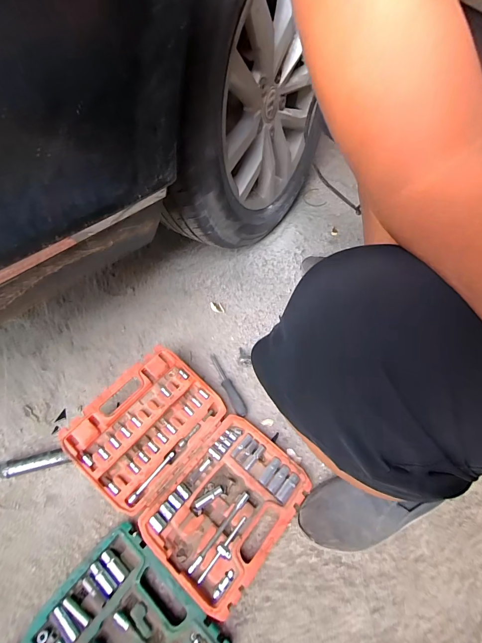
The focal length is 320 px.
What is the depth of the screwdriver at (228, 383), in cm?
66.2
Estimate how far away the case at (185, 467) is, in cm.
55.2
